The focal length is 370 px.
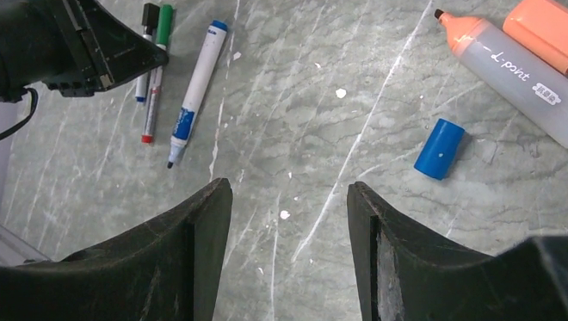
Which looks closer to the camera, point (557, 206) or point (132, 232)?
point (132, 232)

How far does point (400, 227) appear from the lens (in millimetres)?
92

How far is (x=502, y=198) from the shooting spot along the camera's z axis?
0.607 feet

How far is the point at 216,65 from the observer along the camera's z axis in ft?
1.095

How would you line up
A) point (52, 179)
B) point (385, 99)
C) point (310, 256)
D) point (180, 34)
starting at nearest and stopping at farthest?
point (385, 99)
point (310, 256)
point (180, 34)
point (52, 179)

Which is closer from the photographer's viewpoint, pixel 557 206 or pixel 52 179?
pixel 557 206

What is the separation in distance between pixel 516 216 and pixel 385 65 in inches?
4.50

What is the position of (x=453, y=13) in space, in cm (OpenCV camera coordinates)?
(9.8, -8.5, 20.7)

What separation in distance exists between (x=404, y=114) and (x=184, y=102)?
197 mm

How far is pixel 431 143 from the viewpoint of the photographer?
197mm

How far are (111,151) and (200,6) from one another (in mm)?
196

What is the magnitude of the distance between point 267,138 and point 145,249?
0.209m

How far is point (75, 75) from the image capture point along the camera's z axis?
0.293 m

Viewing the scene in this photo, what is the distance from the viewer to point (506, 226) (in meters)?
0.183

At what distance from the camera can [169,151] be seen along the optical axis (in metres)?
0.347

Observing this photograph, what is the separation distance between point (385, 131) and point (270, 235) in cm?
11.4

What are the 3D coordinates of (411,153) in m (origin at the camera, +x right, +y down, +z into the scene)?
(0.075, -0.004, 0.216)

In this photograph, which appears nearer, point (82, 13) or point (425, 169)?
point (425, 169)

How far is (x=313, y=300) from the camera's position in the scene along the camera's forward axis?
0.820 ft

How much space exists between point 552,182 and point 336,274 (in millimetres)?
133

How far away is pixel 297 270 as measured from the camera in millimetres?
260

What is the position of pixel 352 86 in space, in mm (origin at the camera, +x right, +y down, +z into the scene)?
(46, -49, 245)

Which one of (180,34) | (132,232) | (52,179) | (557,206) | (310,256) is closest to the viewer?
(132,232)
